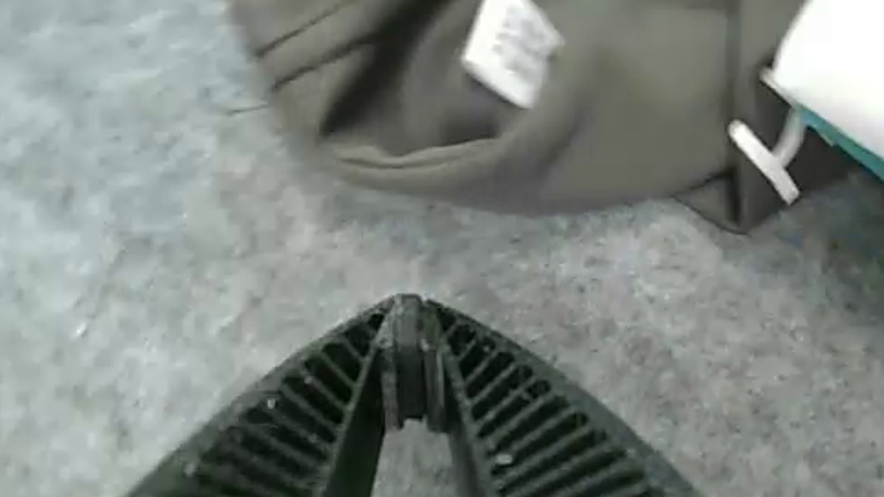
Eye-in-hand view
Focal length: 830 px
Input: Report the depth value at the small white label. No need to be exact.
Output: 0.12 metres
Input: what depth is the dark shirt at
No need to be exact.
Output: 0.13 metres
